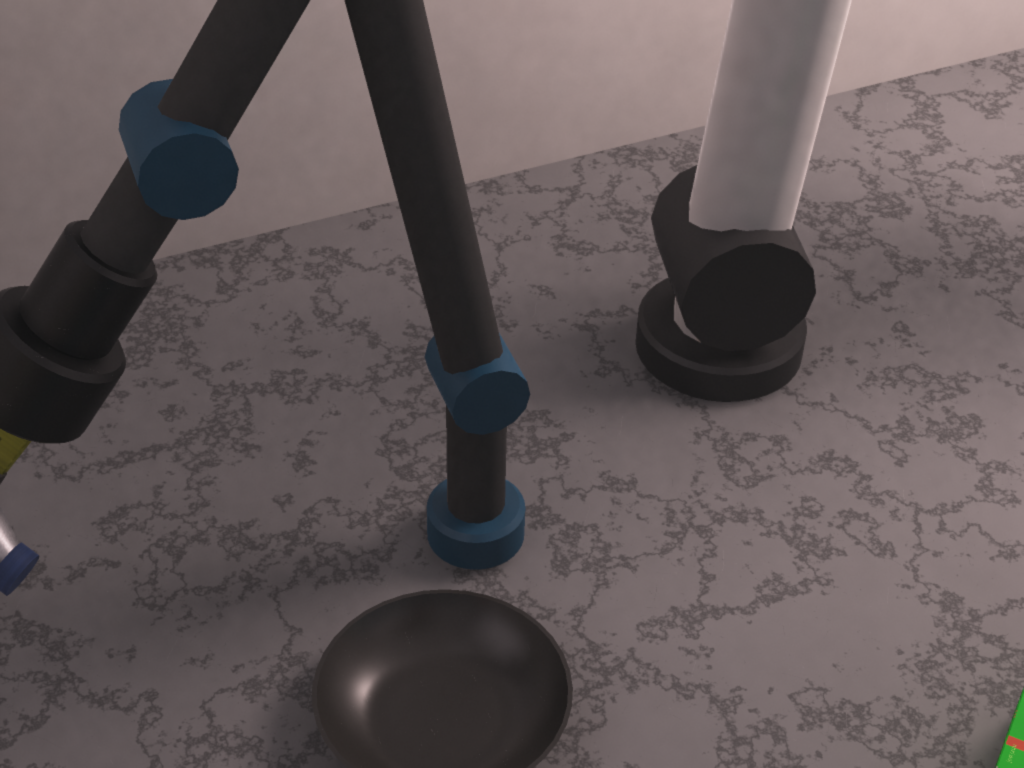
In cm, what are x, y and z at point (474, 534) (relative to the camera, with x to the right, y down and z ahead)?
(-2.6, 10.3, 108.4)

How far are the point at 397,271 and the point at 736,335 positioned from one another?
1.033ft

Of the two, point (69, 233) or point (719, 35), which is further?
point (719, 35)

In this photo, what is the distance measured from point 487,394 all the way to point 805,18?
33.0 centimetres

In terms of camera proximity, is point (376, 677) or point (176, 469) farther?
point (176, 469)

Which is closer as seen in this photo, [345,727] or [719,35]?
[345,727]

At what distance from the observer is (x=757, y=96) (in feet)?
3.598

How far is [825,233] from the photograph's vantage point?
1415 mm

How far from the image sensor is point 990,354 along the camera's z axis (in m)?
1.293

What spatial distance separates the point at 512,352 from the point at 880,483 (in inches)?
12.16

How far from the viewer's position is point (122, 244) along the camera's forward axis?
2.782 feet

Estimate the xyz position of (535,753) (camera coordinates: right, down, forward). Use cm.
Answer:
(1.4, 22.5, 96.6)

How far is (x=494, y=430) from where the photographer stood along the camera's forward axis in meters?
1.026

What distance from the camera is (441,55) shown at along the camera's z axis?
1.364 meters

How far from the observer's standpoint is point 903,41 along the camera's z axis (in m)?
1.591

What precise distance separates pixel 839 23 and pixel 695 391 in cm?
30.9

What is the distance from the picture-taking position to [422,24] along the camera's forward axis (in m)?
0.834
